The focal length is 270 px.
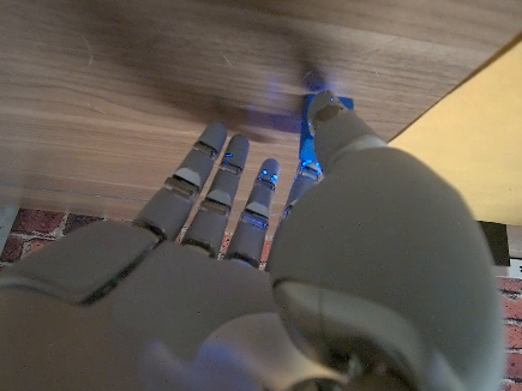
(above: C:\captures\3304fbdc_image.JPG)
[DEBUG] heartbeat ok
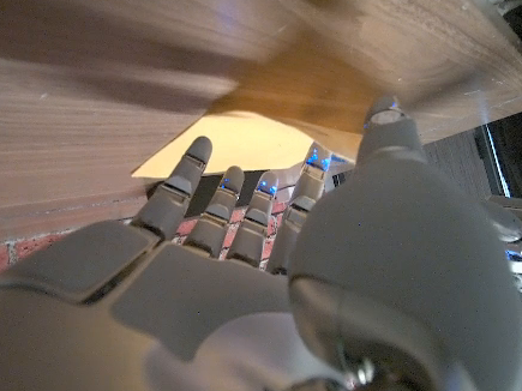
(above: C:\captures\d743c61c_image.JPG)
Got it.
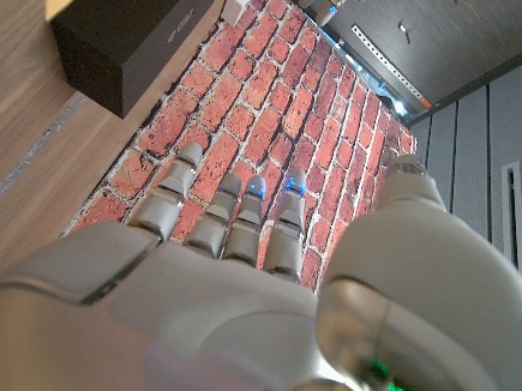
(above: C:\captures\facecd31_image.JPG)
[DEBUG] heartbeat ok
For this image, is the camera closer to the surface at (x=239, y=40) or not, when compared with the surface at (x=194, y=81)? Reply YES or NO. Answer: NO
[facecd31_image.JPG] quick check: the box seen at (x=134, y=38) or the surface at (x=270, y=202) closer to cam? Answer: The box seen at (x=134, y=38), by the look of it.
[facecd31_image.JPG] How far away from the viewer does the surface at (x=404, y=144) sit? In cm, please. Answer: About 107 cm.
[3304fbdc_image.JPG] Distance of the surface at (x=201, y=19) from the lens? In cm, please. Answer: About 11 cm from the camera.
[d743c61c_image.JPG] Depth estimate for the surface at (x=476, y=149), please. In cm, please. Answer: About 154 cm.
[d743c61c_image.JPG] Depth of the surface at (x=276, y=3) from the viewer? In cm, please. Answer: Its depth is about 11 cm.
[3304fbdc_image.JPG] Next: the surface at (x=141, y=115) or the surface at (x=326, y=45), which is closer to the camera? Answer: It's the surface at (x=326, y=45).
